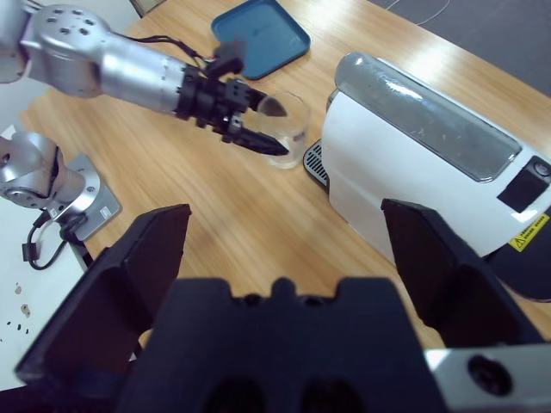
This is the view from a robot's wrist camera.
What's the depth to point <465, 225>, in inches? 8
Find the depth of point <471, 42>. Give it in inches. 55
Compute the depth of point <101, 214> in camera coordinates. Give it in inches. 19
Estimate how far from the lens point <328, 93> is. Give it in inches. 20
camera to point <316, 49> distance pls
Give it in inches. 22
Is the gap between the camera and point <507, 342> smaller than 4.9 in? Yes
